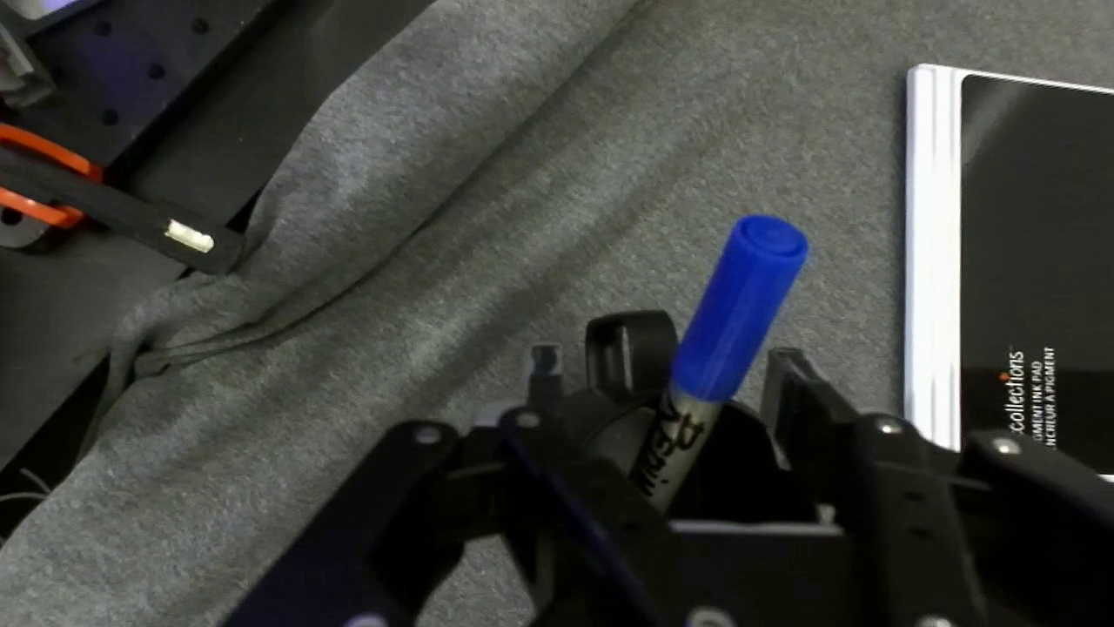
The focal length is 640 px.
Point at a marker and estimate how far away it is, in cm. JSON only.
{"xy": [763, 255], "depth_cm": 13.1}
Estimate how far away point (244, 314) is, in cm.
25.0
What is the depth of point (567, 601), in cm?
8.3
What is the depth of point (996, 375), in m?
0.298
